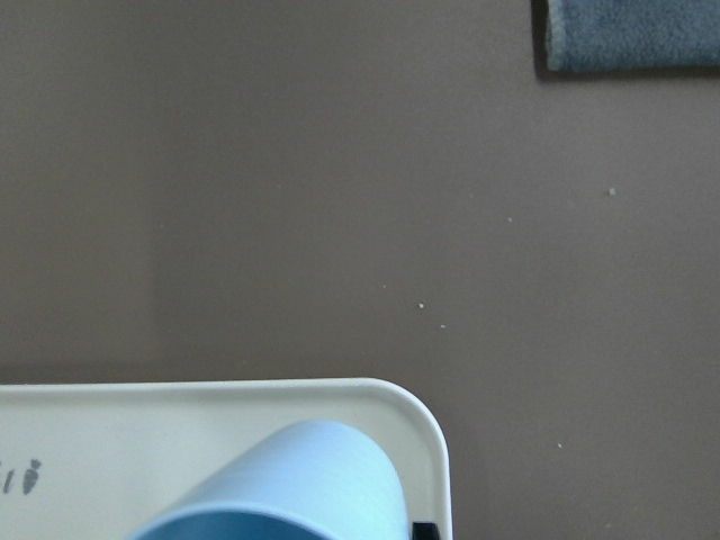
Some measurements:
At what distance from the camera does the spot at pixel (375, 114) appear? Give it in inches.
9.5 inches.
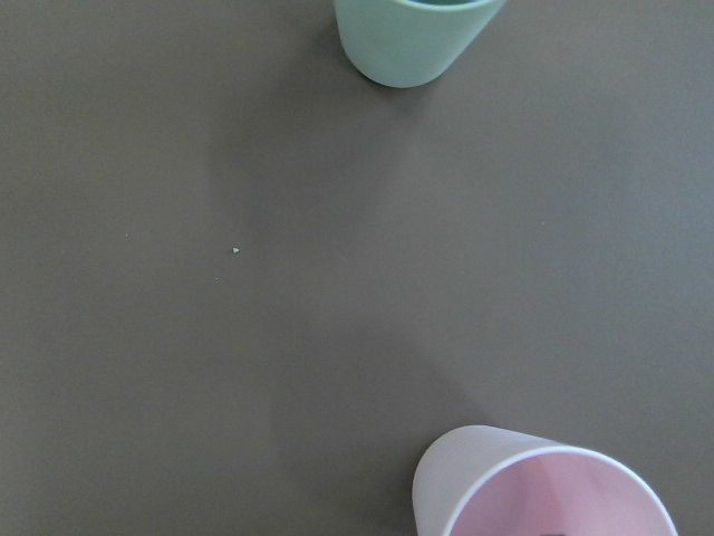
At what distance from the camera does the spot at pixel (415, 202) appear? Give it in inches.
9.5 inches.
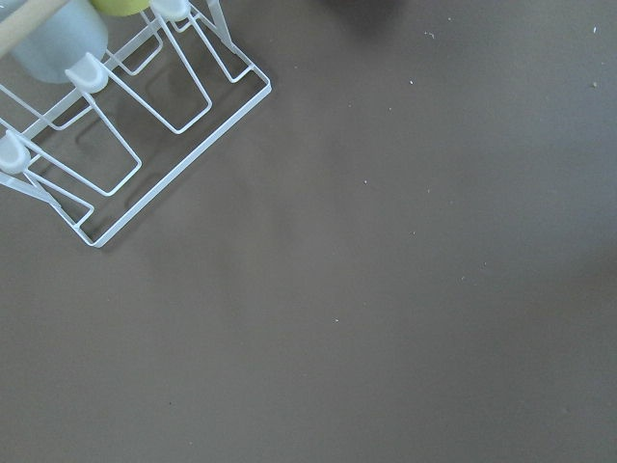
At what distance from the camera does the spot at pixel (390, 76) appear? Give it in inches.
17.4 inches.
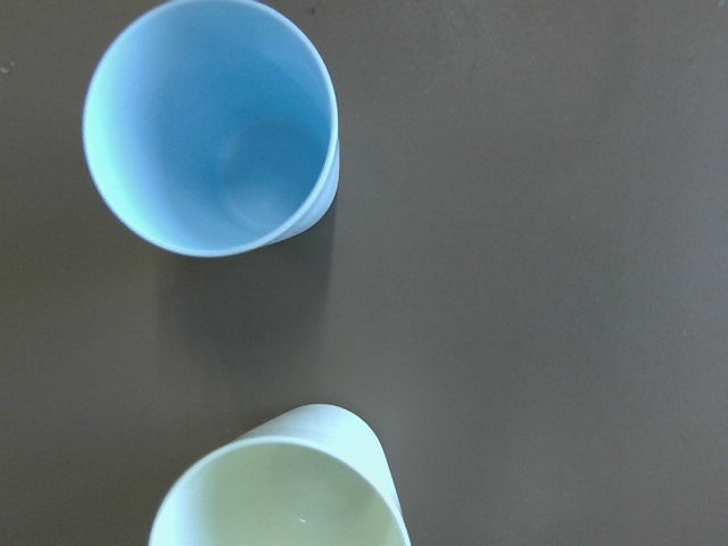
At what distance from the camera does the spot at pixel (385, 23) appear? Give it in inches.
9.2 inches.
